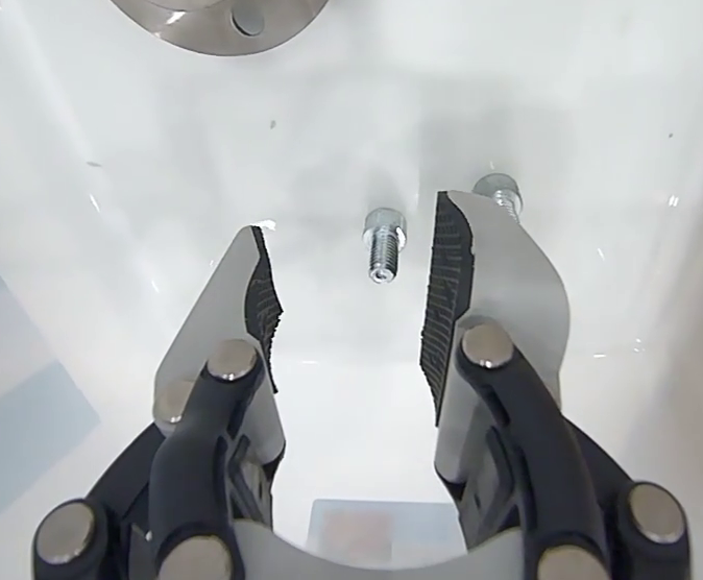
<question>I need to know which is nearer the camera, the small bolt at pixel [384, 245] or the point at [468, 203].</question>
<answer>point at [468, 203]</answer>
<question>What's the depth to the point at [685, 236] in m?</question>
<answer>0.136</answer>
<question>Depth comparison between the point at [261, 546] and the point at [547, 161]: which is farther?</question>
<answer>point at [547, 161]</answer>
<question>Find the depth of the point at [547, 117]. [m]</question>
<answer>0.117</answer>
<question>Does the gap between the lens and the point at [175, 311] exceed 0.08 m? Answer yes or no.</question>
<answer>yes</answer>
<question>Range to the point at [92, 578] in m?</question>
<answer>0.068</answer>
